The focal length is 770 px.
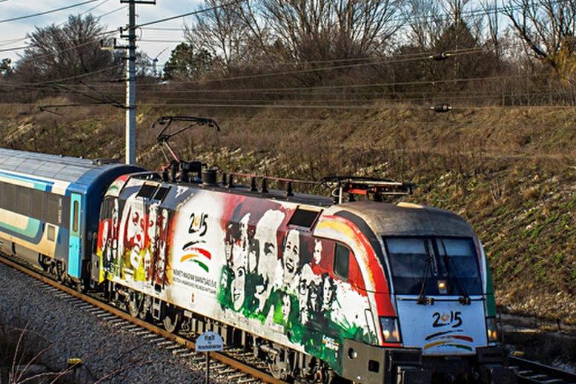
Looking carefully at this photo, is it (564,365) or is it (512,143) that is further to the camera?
(512,143)

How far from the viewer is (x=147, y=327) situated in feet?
51.8

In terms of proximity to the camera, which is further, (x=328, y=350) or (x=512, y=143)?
(x=512, y=143)

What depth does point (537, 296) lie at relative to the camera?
60.1ft

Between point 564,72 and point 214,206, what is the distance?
22.3m

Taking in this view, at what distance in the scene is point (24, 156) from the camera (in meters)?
22.8

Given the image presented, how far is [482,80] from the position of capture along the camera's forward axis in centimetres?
3303

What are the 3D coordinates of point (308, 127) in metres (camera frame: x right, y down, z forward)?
(0.94, -2.97, 35.71)

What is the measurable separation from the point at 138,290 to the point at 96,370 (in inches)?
98.8

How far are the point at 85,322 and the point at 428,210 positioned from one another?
343 inches

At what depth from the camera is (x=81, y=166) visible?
762 inches

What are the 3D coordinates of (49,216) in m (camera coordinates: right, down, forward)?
(-6.14, 0.62, 19.70)

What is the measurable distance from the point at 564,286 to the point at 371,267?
969cm

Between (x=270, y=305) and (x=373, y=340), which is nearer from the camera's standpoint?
(x=373, y=340)

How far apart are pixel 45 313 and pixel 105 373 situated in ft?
14.1

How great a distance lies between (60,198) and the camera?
19.0 meters

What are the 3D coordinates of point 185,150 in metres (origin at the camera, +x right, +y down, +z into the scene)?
(-5.27, -2.16, 39.54)

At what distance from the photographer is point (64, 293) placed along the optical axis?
1901cm

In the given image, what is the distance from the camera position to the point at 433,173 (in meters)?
25.7

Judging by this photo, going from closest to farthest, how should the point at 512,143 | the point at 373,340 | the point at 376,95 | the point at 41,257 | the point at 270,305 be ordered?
the point at 373,340, the point at 270,305, the point at 41,257, the point at 512,143, the point at 376,95

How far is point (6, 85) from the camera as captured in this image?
3044 centimetres

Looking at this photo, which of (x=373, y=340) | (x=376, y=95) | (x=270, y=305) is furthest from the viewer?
(x=376, y=95)

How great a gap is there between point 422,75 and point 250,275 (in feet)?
86.1
